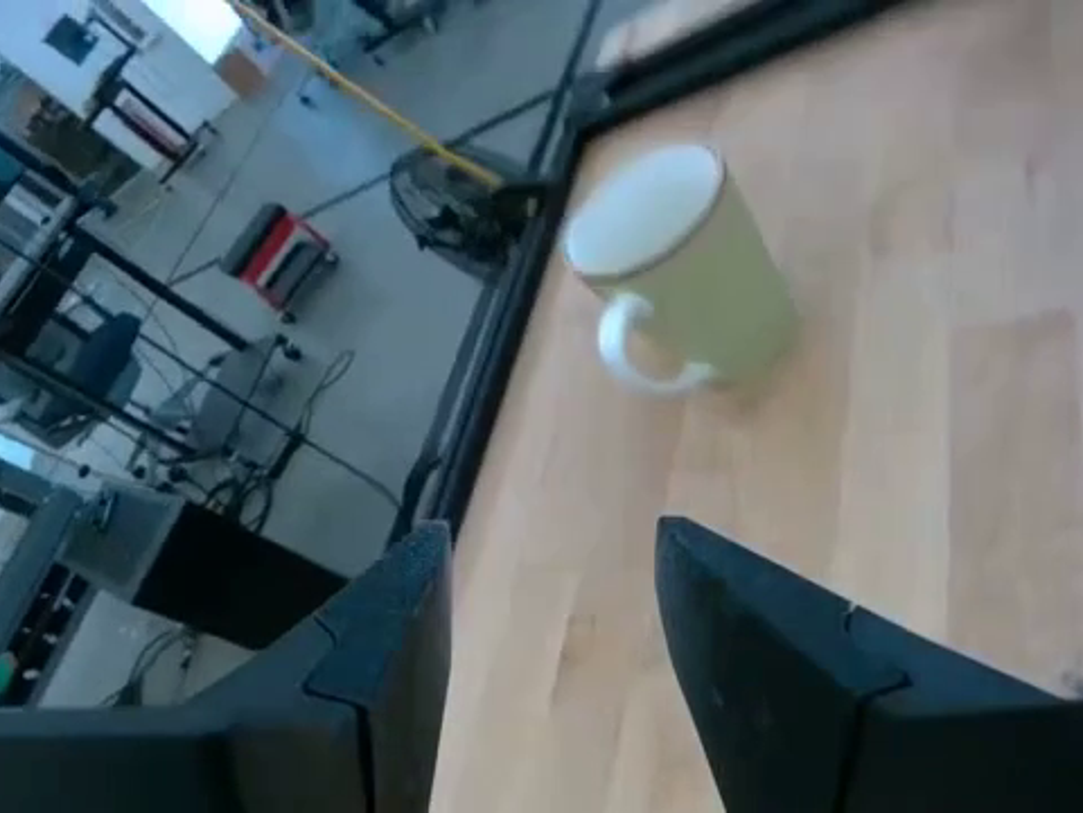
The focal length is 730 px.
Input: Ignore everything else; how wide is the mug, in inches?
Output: 3.6 in
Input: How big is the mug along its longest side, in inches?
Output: 5.2 in
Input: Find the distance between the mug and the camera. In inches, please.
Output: 13.7 in
